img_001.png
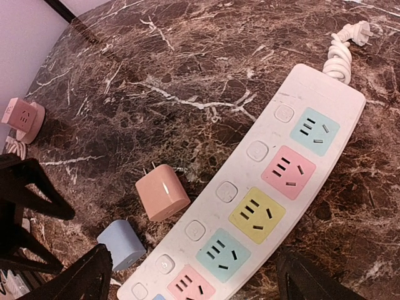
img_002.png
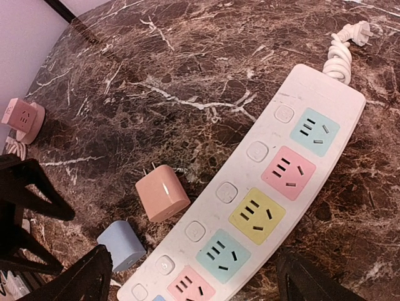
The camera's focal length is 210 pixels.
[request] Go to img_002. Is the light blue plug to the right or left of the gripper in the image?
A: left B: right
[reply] A
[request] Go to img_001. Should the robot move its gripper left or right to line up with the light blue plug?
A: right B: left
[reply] B
